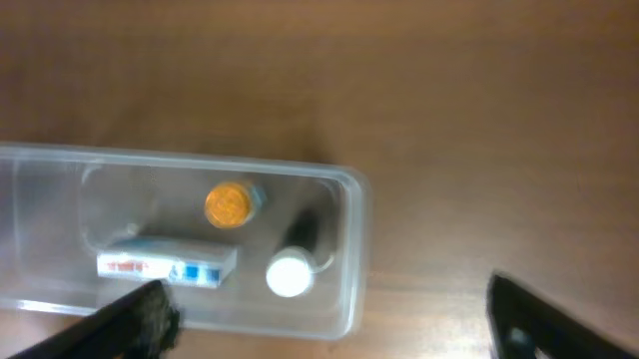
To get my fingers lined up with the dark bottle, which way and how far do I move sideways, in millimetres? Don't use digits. left by twenty millimetres
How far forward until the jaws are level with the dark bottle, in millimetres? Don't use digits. one hundred nine millimetres
